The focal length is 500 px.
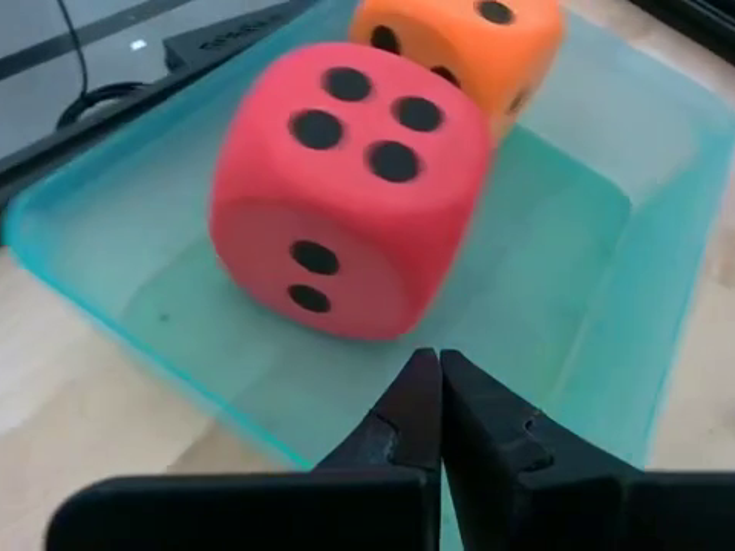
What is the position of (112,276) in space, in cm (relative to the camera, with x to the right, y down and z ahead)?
(-10.2, 0.0, 20.4)

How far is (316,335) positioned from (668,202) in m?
0.217

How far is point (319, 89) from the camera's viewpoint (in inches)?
6.08

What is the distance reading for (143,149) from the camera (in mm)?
234

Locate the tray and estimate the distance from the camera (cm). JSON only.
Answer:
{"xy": [633, 230], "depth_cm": 26.8}

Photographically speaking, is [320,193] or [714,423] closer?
[320,193]

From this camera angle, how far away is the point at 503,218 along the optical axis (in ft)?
0.841

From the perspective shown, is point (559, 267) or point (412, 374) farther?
point (559, 267)

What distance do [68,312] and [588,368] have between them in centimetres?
21.9

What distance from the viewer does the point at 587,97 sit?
0.978ft

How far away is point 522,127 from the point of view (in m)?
0.293

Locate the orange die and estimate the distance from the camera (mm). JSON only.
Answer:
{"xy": [463, 48], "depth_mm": 191}

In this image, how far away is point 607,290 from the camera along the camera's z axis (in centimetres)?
24.5

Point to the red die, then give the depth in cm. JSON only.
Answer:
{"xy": [345, 189], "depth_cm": 13.7}

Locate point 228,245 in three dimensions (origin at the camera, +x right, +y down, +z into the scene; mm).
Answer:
(-46, -10, 168)

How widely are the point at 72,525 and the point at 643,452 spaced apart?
0.743 feet

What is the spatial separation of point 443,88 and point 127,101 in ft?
0.484

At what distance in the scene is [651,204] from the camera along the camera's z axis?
0.278 meters

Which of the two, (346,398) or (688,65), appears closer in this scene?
(346,398)

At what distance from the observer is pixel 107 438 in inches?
6.88
